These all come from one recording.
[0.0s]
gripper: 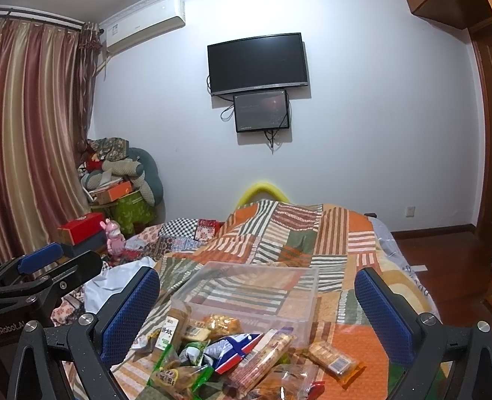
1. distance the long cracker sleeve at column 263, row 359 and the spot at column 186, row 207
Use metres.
Roughly 1.81 m
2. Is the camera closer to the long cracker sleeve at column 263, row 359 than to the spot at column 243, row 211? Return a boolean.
True
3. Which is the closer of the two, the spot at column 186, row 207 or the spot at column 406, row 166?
The spot at column 406, row 166
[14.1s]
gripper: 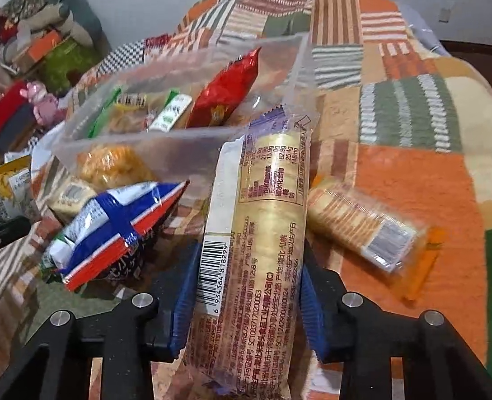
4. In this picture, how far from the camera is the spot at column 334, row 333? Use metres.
Roughly 0.07 m
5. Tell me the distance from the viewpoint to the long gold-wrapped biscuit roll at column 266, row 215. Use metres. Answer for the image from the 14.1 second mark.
Roughly 0.10 m
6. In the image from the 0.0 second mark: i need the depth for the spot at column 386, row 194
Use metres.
Roughly 1.61 m
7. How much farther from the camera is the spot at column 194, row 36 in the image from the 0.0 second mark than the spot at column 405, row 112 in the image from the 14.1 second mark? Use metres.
1.33 m
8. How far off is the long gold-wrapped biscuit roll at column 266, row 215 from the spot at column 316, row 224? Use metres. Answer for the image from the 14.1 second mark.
Roughly 0.07 m
